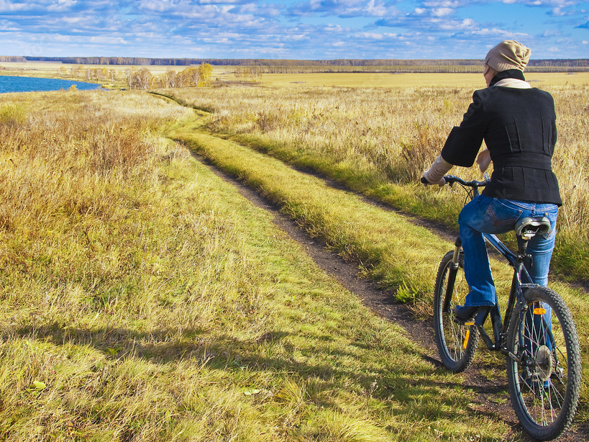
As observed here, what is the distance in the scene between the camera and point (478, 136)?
9.62 feet

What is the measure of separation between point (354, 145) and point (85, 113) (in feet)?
58.1

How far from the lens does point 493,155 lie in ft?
9.44

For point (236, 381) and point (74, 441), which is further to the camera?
point (236, 381)

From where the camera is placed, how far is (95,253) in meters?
5.19

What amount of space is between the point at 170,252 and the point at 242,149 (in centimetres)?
1124

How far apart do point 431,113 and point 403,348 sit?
52.0ft

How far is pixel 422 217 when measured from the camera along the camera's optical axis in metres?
8.27

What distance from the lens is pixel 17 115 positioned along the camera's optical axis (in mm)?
18831

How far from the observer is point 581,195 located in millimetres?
6815

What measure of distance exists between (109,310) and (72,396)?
1516 mm

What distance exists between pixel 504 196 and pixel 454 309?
47.3 inches

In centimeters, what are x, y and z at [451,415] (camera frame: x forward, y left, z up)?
(314, -114, -140)

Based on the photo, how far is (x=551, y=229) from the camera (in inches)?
110

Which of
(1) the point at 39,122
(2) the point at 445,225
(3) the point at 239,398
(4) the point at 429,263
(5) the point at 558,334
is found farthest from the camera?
(1) the point at 39,122

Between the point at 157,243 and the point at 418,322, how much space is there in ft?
11.4

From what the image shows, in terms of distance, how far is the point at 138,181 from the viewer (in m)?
8.61

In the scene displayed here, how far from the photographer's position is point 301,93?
55.0m

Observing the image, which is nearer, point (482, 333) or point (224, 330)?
point (482, 333)

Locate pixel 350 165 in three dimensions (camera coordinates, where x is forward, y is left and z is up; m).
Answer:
(11.74, -1.51, 1.50)

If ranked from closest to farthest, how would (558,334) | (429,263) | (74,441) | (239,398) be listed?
1. (74,441)
2. (239,398)
3. (558,334)
4. (429,263)

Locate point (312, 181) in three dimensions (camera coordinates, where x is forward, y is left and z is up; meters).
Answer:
(11.39, -0.47, 1.04)
